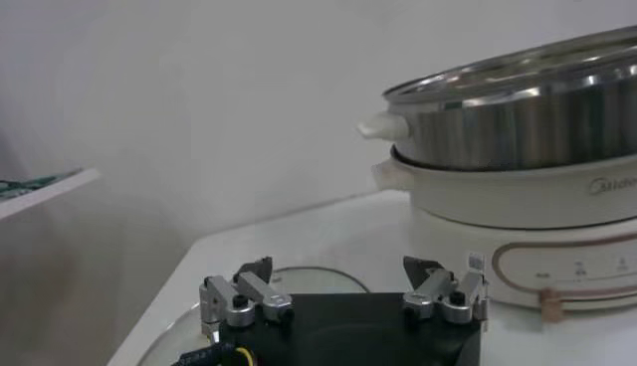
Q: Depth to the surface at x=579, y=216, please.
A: about 0.255 metres
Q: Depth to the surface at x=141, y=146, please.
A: about 0.669 metres
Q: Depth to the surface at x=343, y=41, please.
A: about 0.615 metres
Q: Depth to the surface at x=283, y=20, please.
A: about 0.604 metres
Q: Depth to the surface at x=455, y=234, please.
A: about 0.323 metres
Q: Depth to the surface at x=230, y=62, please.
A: about 0.624 metres
